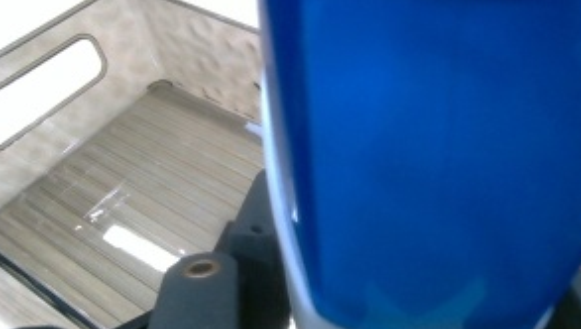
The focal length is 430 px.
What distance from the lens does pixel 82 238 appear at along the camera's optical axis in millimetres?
250

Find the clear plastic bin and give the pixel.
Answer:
(32, 98)

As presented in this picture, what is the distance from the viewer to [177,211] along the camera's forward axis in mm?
256

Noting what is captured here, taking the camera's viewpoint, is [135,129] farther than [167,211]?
Yes

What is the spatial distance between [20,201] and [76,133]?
0.05 metres

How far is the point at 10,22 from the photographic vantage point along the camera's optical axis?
0.39 metres

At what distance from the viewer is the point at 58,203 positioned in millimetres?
265

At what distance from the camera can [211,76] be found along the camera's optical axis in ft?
0.96

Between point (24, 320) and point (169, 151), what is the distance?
0.12m

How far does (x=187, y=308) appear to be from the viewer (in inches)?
2.52

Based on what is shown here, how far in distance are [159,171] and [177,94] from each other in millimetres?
68

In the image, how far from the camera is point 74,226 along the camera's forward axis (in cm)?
25.5

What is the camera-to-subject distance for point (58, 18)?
0.25 meters

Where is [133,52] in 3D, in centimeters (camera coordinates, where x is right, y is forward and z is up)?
(-10.2, 29.6, 7.4)

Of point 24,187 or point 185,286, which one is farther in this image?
point 24,187

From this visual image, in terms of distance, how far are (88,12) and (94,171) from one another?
0.307ft

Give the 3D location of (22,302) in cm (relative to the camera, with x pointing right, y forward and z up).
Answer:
(-13.4, 23.0, -7.0)
